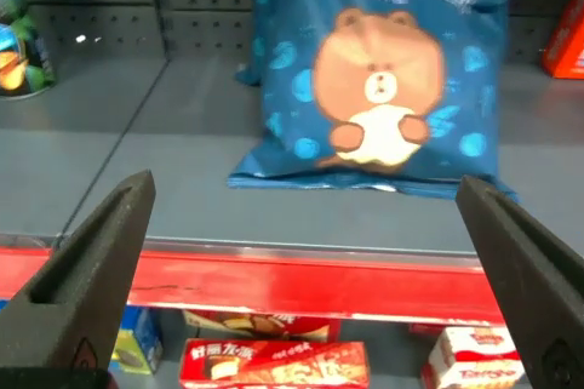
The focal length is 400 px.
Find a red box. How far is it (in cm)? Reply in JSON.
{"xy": [238, 372], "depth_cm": 51.3}
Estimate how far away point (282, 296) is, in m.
0.27
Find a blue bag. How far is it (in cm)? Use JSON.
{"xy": [374, 68], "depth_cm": 25.3}
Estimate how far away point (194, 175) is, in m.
0.32
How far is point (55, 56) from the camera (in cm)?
48.3
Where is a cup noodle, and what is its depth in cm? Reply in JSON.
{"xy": [474, 369], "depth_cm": 51.5}
